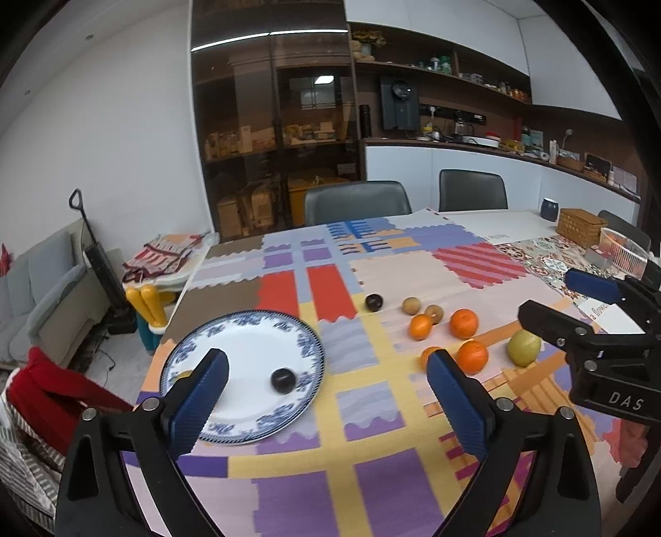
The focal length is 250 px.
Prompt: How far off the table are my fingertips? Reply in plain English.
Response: The fingertips are 5.6 inches off the table.

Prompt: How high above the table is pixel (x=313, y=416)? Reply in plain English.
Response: Relative to the table, the height of pixel (x=313, y=416) is 0.0 inches.

